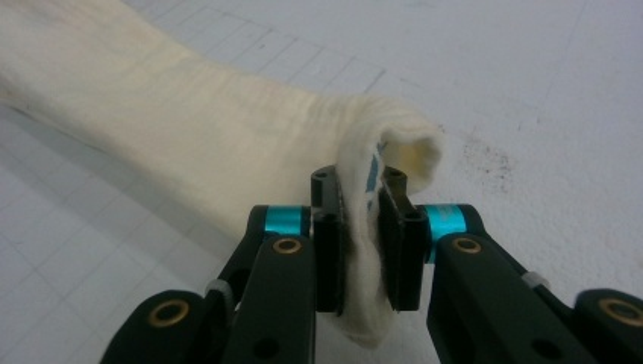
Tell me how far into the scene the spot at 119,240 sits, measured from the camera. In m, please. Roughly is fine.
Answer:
0.13
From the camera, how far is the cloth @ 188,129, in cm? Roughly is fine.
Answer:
14
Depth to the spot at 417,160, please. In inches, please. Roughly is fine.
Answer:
5
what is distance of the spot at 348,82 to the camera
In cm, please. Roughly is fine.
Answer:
17
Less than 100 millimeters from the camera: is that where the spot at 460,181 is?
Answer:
No.
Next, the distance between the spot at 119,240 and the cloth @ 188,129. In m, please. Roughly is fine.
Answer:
0.05
